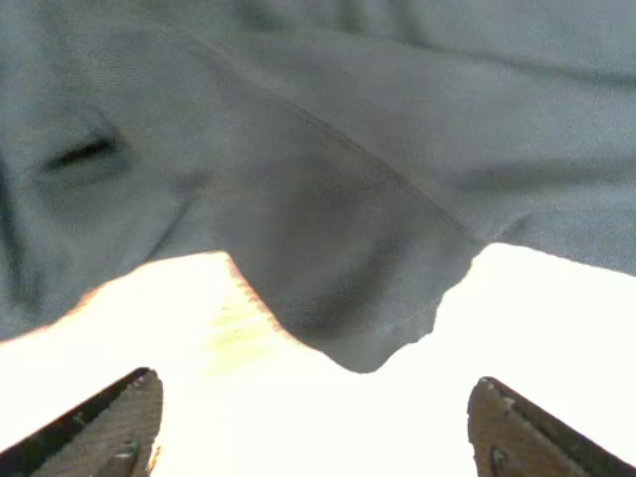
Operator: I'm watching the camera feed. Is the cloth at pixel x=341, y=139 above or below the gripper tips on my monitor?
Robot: The cloth at pixel x=341, y=139 appears above the gripper tips in the image.
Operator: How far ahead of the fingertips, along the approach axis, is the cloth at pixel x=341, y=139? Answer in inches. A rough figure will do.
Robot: Approximately 5 in.
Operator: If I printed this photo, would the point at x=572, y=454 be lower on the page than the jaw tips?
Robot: Yes.
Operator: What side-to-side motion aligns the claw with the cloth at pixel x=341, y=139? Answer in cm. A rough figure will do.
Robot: My estimate is 1 cm to the right.
